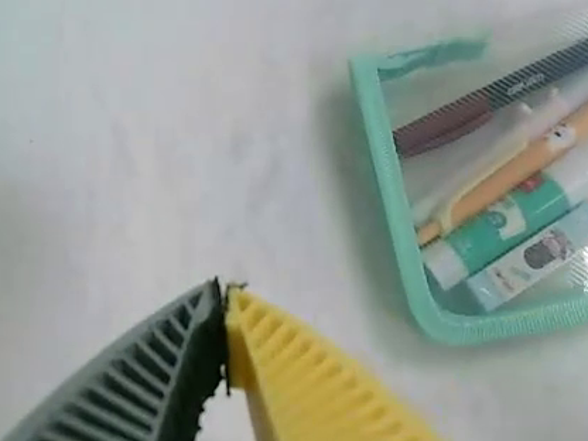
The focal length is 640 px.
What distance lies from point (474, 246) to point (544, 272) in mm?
32

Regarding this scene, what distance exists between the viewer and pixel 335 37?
32.3cm

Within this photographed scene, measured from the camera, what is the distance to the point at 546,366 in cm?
29.1

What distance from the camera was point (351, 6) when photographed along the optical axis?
12.77 inches

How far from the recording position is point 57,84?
0.332 meters

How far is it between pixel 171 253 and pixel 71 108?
95 millimetres

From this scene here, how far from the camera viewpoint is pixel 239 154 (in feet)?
1.045

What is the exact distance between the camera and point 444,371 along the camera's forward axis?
295mm

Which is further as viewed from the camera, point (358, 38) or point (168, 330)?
point (358, 38)

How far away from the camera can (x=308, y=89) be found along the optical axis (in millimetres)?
320

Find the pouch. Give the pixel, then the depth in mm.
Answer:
[522, 224], 295 mm

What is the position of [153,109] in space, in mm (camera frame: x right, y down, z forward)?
(-73, -57, 325)

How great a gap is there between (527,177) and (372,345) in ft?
0.347

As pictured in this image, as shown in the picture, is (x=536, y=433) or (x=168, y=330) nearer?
(x=168, y=330)

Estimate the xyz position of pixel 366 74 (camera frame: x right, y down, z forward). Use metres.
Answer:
(0.035, -0.070, 0.306)

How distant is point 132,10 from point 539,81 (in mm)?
209

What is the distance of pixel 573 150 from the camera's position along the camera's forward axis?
30.2 centimetres
